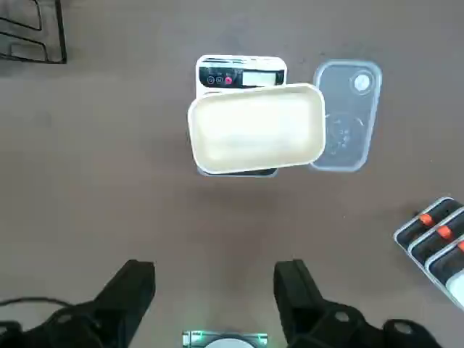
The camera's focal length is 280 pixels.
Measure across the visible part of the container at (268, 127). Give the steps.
True size ≈ 19.8 cm
Edges: (189, 137), (324, 121)
Size in pixels = √((324 − 189)² + (137 − 121)²) = 136 px
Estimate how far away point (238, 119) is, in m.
0.463
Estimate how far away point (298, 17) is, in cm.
44.8
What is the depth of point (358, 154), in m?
0.514
